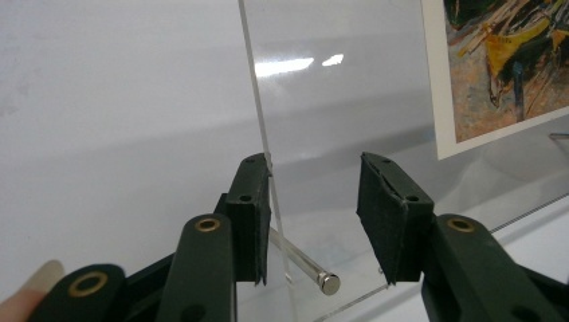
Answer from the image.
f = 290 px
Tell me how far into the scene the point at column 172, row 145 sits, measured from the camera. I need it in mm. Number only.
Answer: 194
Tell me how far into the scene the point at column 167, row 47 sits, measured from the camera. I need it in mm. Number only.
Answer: 266
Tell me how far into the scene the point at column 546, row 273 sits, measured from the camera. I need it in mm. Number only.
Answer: 182
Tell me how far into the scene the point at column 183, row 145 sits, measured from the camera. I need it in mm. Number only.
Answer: 196
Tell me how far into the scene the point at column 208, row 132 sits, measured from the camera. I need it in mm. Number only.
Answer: 208
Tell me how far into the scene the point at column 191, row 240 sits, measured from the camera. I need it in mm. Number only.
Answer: 65
